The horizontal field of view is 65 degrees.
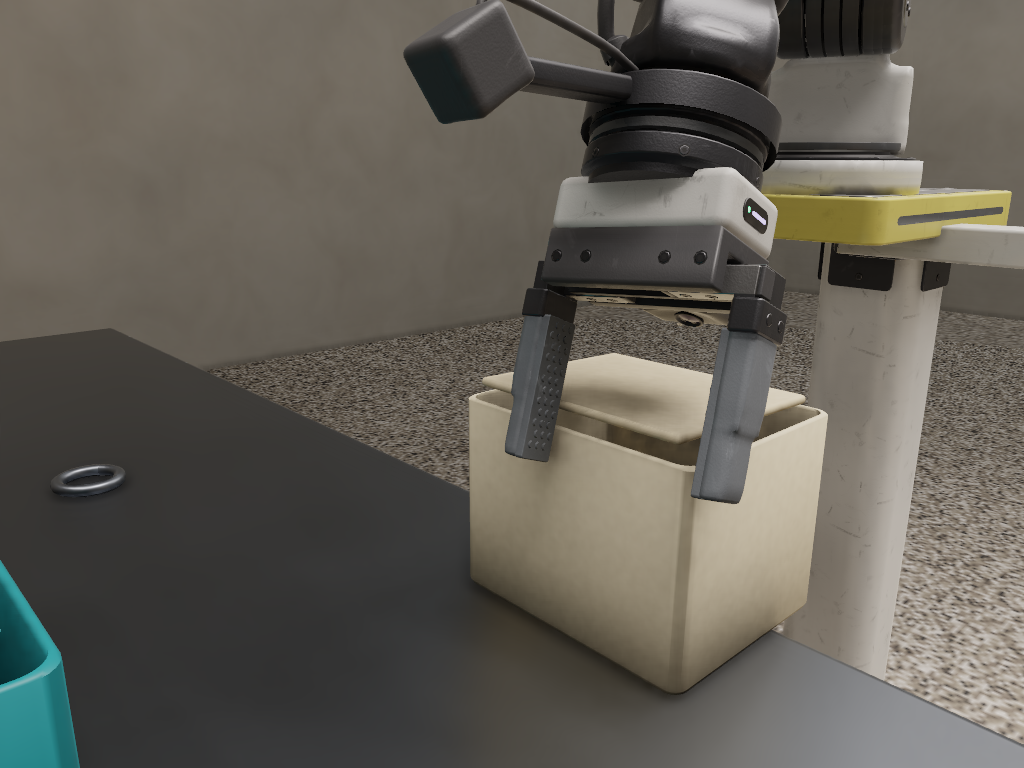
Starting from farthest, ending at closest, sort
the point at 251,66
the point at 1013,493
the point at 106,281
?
the point at 251,66 → the point at 106,281 → the point at 1013,493

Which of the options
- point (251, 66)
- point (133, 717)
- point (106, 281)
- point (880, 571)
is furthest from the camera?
point (251, 66)

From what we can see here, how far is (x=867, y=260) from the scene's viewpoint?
0.681m

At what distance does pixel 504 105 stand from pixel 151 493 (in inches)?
197.04

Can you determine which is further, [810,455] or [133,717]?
[810,455]

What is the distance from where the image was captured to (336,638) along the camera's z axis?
329 mm

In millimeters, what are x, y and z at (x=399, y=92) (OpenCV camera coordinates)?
(-643, -1666, 4580)

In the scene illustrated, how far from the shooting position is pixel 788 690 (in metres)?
0.298

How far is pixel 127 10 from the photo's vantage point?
3.558 m

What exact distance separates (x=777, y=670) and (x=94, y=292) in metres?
3.982

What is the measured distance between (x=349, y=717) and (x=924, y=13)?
672.3 cm

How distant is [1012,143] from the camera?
5.407 metres

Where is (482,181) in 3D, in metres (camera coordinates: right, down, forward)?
(-0.189, -1.295, 5.123)

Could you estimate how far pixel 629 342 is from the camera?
4.815 meters

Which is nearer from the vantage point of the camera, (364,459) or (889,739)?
(889,739)

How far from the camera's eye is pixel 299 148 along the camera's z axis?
4236 mm

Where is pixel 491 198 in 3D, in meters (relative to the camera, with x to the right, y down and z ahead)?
(-0.133, -1.204, 5.202)

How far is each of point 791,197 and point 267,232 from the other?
13.121 feet

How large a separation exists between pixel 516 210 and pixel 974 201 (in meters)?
4.872

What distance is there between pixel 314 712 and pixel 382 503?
0.595 ft

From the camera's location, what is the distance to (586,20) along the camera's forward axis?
5460 millimetres

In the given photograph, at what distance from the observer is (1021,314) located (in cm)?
554.8
